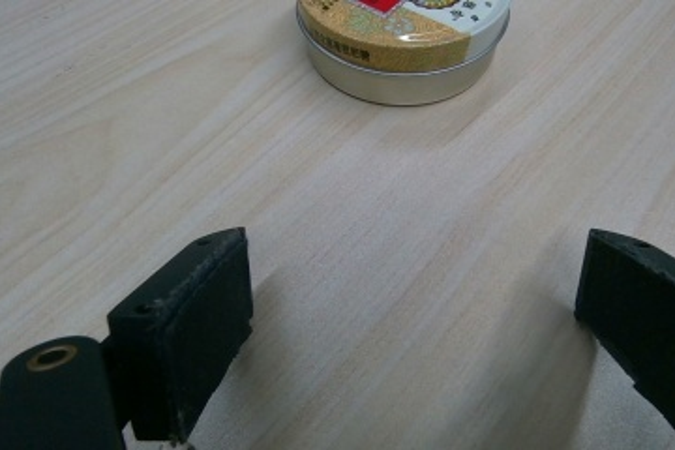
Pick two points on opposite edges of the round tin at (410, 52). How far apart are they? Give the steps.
Real size ~ 5.7 cm
Edge pixels: (310, 52), (492, 52)
Size in pixels = 492 - 310 = 182 px
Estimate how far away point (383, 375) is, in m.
0.096
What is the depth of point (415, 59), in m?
0.117
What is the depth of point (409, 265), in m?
0.109
